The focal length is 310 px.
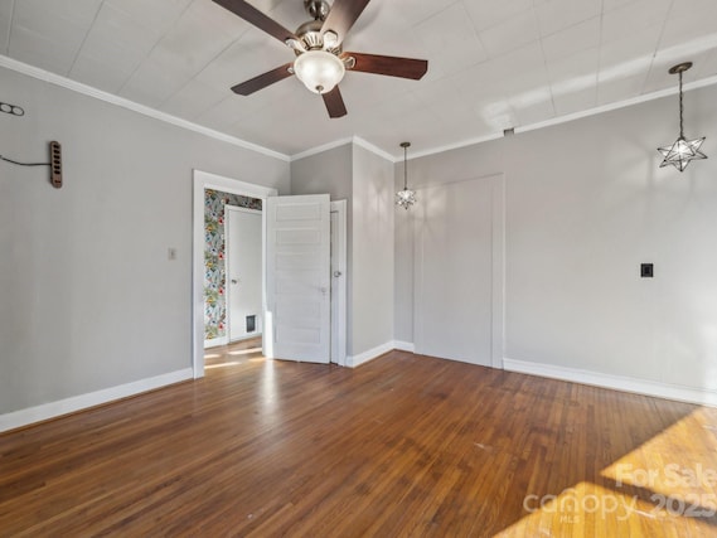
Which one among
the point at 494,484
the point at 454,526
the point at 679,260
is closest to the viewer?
the point at 454,526

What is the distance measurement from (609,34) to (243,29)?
2485 mm

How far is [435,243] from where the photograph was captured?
14.2ft

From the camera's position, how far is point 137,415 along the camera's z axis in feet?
8.33

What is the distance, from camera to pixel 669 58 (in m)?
2.54

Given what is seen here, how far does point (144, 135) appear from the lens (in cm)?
298

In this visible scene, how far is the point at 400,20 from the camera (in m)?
2.02

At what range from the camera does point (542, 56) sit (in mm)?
2446

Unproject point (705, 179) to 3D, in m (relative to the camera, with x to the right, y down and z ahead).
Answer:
(3.01, -0.78, 2.90)

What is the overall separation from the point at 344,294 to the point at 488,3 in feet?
9.64

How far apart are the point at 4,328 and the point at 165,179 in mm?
1778

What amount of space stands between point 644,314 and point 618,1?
8.63 feet

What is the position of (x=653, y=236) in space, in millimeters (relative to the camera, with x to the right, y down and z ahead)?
(2763, -309, 3104)

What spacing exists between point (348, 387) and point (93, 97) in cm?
358

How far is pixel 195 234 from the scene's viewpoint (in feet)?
11.0

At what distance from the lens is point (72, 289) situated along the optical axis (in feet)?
8.33

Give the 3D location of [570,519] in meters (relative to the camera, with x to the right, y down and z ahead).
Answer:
(1.05, 1.25, 1.62)

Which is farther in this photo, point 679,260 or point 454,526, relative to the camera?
point 679,260

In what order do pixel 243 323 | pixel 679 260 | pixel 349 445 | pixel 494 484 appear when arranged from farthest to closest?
pixel 243 323
pixel 679 260
pixel 349 445
pixel 494 484

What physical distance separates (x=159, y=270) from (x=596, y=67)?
14.1 ft

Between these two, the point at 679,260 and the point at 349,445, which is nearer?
the point at 349,445

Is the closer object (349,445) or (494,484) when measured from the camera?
(494,484)

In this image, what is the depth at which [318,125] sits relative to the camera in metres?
3.49
